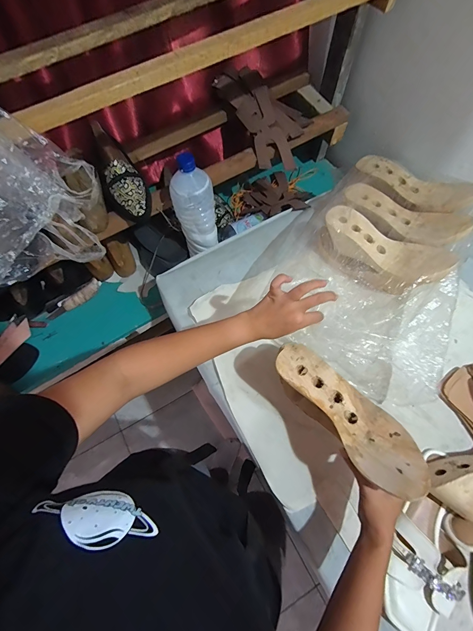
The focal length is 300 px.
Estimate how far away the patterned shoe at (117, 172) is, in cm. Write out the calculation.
Edge pixels: (91, 122), (141, 223)
Actual size parallel to the image plane ≈ 23.8 cm
Size in the image = √((141 − 91)² + (223 − 122)²) = 113 px
Distance = focal length × actual size / size in the image = 300 × 23.8 / 113 = 63.2 cm
